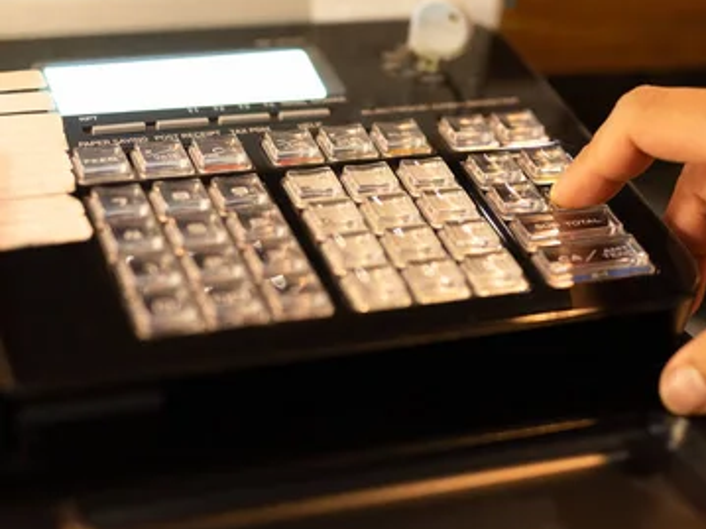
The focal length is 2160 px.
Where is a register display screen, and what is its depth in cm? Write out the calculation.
Location: (183, 81)
Endpoints: (50, 89), (319, 75)
Size in pixels = √((319 − 50)² + (89 − 75)²) = 269 px
Actual size ≈ 10.9 cm
Distance from the camera = focal length × actual size ÷ size in pixels = 2160 × 10.9 ÷ 269 = 87.5 cm
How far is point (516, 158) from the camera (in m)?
0.833
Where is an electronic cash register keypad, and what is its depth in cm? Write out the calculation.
Location: (345, 215)
Endpoints: (97, 227), (608, 211)
Size in pixels = √((608 − 97)² + (227 − 211)²) = 511 px
Actual size ≈ 18.2 cm
Distance from the camera = focal length × actual size ÷ size in pixels = 2160 × 18.2 ÷ 511 = 76.9 cm
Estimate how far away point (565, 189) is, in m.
0.794
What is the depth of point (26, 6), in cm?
92.5
